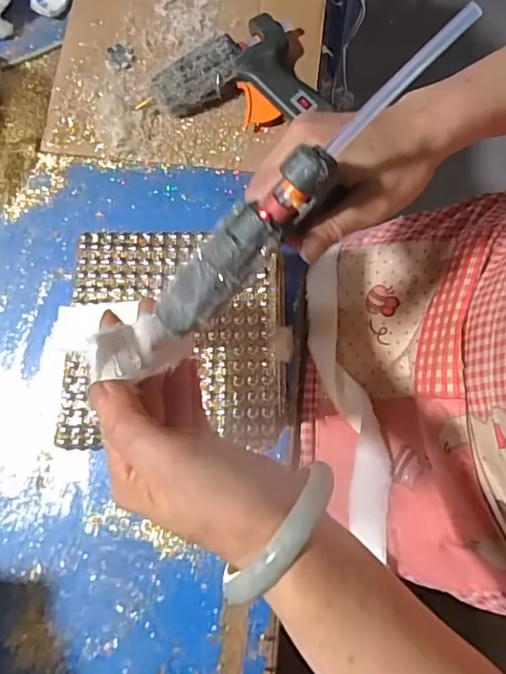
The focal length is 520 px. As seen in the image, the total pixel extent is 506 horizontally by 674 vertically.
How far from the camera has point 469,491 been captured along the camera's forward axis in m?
0.436

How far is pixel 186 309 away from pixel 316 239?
74 mm

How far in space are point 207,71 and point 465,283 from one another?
338 millimetres

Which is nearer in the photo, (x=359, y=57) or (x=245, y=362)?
(x=245, y=362)

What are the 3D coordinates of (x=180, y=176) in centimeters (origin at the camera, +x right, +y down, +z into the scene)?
(-7.9, -17.7, 55.2)

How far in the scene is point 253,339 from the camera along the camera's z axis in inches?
15.02

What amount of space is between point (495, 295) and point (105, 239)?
30.6 cm

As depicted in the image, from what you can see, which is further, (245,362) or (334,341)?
(334,341)

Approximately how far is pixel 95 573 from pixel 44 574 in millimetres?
44

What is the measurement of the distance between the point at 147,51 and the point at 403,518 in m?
0.539

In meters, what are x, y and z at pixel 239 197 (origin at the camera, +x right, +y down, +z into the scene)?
(-0.015, -0.153, 0.545)

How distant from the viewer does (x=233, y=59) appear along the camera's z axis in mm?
506

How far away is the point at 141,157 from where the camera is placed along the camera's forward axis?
1.791 feet

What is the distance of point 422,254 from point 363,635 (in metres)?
0.324

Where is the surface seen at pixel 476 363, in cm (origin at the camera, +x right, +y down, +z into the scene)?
(17.5, 1.8, 40.5)

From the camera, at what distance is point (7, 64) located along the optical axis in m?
0.572

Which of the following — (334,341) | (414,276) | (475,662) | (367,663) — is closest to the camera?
(367,663)

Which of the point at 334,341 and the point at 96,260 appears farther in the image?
the point at 334,341

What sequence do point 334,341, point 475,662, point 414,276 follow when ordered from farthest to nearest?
point 334,341
point 414,276
point 475,662

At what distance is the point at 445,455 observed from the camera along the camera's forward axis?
0.444 meters

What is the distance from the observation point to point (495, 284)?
40.8cm

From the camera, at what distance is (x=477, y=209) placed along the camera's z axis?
0.478 metres

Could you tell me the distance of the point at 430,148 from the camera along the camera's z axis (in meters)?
0.282
